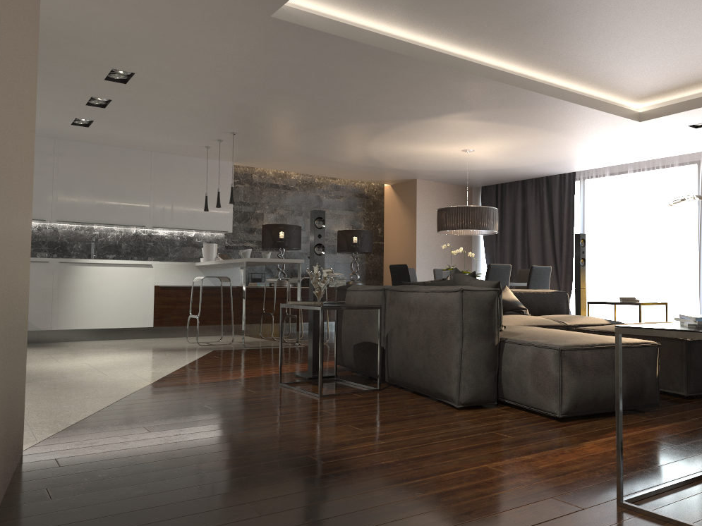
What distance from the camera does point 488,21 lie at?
457 centimetres

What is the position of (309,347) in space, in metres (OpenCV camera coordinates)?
(-0.31, 0.65, 4.78)

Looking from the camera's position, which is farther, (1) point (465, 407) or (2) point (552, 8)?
(2) point (552, 8)

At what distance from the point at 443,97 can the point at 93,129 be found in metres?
4.23

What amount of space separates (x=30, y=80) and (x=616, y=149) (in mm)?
7036

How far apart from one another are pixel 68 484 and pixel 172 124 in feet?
18.4

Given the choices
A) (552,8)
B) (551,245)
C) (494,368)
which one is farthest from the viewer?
(551,245)

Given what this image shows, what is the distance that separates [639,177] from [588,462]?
301 inches

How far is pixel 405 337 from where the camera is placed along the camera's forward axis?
3.95m

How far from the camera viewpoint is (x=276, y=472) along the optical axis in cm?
231

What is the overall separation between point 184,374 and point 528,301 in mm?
3115

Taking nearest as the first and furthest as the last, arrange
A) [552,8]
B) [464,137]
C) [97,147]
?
[552,8], [464,137], [97,147]

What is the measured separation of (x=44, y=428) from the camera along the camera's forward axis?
10.2ft

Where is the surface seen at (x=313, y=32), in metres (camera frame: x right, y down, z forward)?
(-0.26, -1.65, 4.48)

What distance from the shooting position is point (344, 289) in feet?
17.1

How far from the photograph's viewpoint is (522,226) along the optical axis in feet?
34.0

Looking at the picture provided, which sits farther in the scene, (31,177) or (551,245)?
(551,245)

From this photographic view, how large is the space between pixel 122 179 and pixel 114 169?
154mm

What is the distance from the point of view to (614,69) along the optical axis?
542cm

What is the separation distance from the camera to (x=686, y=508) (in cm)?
183

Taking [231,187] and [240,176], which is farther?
[240,176]

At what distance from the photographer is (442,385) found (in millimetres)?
3545

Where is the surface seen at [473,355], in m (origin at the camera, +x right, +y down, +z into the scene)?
(0.68, 0.52, 3.41)
